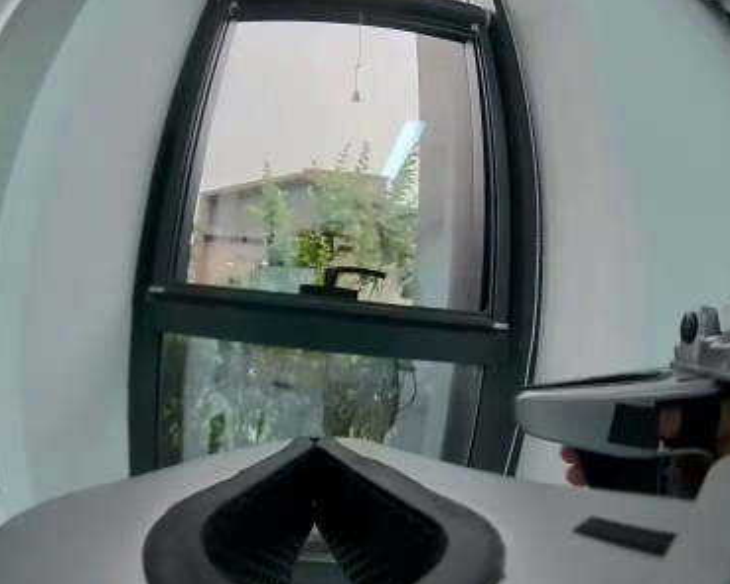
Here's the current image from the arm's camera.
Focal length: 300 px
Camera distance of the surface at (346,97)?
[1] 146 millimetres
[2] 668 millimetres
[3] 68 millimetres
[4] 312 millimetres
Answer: [2]
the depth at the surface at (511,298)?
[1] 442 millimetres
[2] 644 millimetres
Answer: [2]
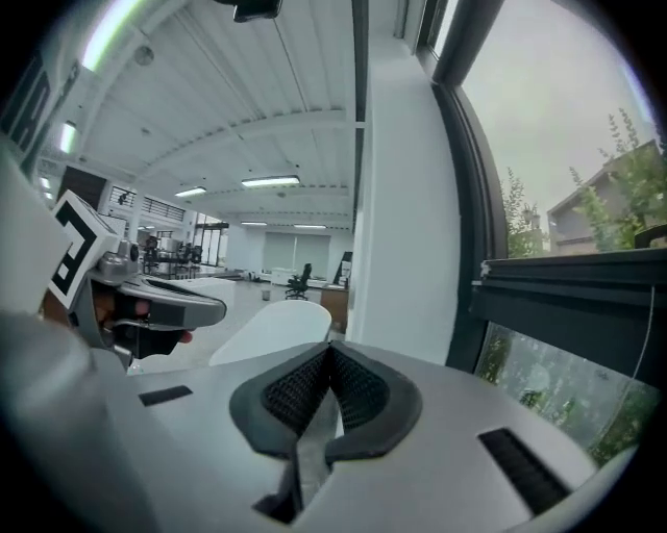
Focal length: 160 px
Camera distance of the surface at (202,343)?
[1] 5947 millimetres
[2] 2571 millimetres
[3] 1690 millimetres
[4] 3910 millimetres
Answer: [3]
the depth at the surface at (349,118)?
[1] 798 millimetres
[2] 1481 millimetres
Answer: [2]
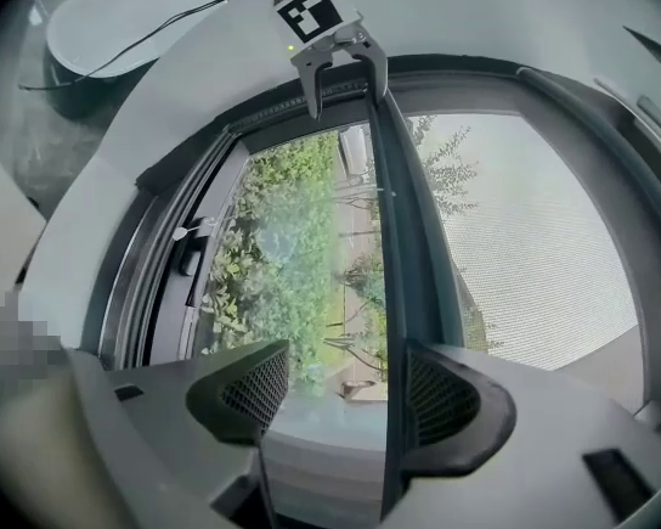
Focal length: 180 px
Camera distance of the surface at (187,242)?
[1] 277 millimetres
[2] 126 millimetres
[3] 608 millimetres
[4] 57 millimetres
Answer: [1]
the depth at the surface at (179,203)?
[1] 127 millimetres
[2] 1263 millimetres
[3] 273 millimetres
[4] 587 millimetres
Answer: [3]
